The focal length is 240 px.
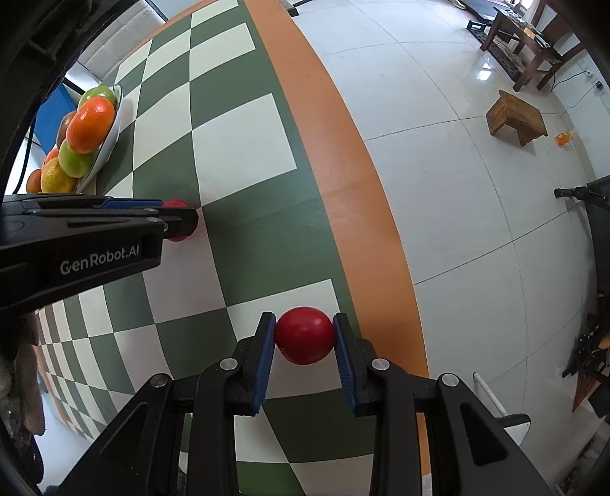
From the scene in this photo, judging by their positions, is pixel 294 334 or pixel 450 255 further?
pixel 450 255

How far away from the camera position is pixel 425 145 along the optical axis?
256 millimetres

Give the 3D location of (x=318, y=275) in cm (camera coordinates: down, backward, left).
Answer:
(1.0, -14.3, -0.9)

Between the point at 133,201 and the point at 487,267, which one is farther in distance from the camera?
the point at 487,267

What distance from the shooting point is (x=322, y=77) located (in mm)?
141

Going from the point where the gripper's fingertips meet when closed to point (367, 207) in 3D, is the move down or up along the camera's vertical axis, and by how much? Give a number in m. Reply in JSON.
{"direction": "up", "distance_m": 0.068}

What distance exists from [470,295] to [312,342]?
25.4 centimetres

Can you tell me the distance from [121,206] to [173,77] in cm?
18.2

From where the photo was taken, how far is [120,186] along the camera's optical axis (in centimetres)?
17.9

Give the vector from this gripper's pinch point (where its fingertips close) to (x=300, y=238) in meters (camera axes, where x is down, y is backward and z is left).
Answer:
(-0.049, -0.016, 0.003)

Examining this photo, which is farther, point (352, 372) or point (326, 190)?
point (326, 190)

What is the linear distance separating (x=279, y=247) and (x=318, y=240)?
0.082 ft

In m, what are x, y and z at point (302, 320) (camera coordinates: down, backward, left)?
(0.029, -0.109, 0.000)

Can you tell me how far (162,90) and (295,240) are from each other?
232 mm

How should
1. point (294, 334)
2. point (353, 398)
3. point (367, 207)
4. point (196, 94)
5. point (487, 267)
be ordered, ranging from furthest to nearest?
point (487, 267) → point (196, 94) → point (367, 207) → point (294, 334) → point (353, 398)

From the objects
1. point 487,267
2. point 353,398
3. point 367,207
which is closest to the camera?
point 353,398

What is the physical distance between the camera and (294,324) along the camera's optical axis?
4.26 inches

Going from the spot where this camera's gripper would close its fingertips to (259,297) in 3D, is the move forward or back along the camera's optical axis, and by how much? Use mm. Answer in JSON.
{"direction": "forward", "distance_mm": 20}

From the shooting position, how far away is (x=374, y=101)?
266 mm

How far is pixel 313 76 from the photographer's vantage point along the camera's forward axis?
0.142 metres

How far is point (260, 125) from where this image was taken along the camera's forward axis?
0.151 meters

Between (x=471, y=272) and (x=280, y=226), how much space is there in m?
0.254

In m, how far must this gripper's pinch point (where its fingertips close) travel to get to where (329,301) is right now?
0.022

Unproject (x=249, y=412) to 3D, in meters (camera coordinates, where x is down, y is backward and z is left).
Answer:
(0.050, -0.064, 0.018)

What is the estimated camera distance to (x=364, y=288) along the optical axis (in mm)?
138

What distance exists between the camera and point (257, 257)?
0.492 feet

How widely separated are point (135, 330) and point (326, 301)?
17.9cm
